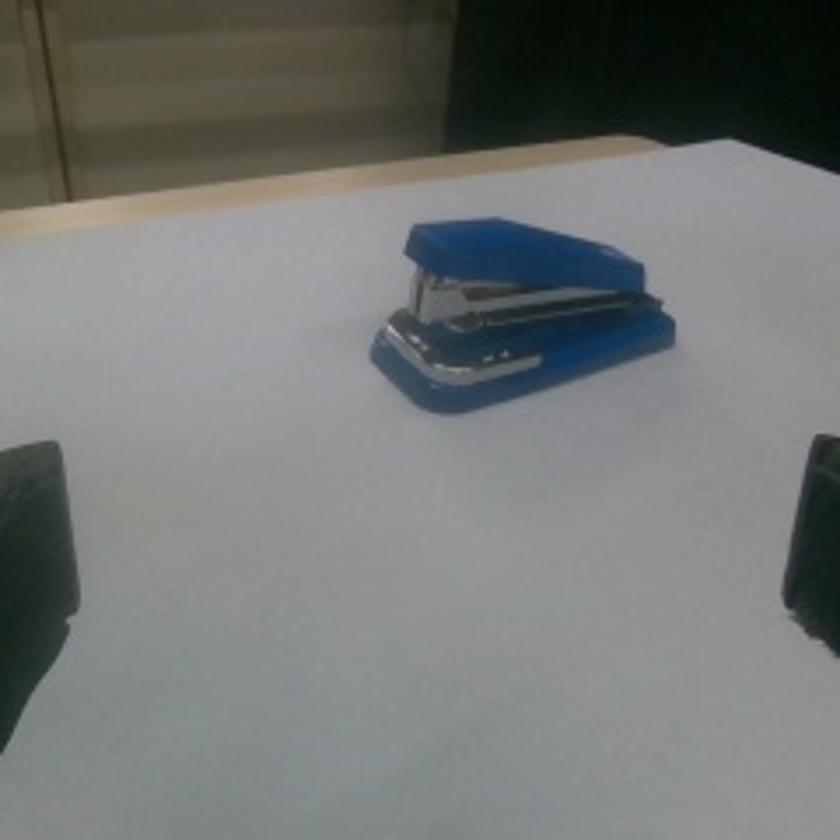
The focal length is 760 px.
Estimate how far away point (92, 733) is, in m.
0.175
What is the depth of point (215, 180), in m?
1.607
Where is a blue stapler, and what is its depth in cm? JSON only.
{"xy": [530, 313], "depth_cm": 30.3}
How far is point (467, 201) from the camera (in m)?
0.471
